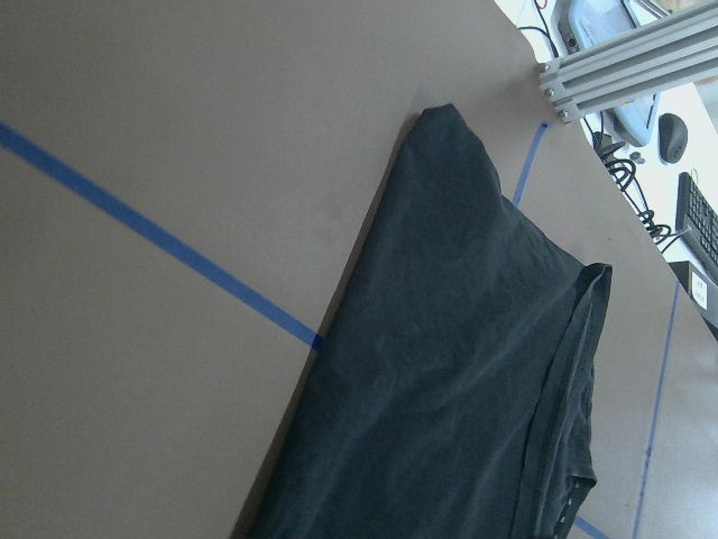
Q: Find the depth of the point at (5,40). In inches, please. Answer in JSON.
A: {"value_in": 9.5}
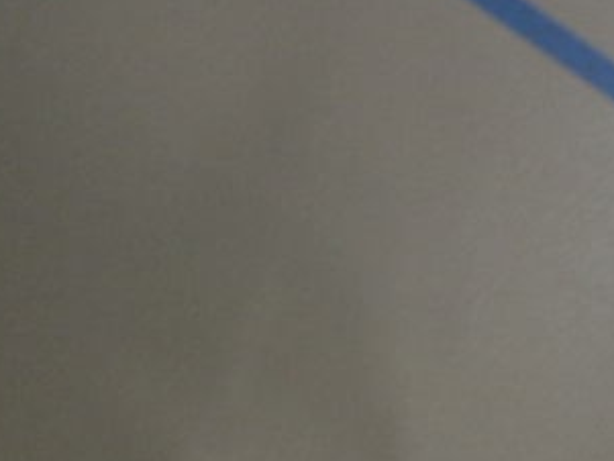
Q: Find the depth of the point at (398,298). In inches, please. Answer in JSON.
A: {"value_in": 9.2}
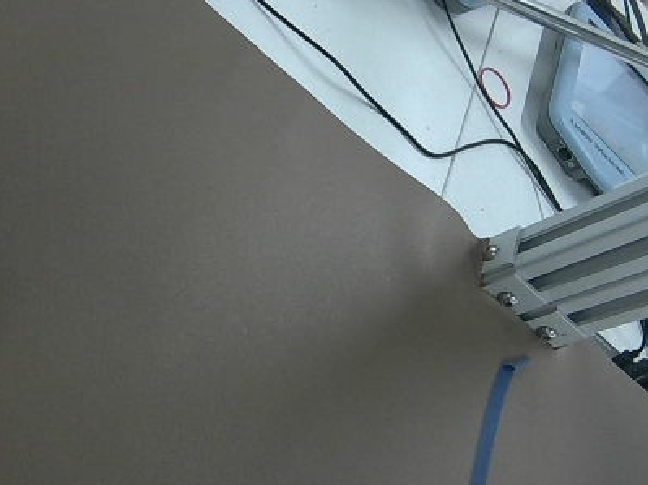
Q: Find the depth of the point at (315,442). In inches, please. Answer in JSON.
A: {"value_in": 11.9}
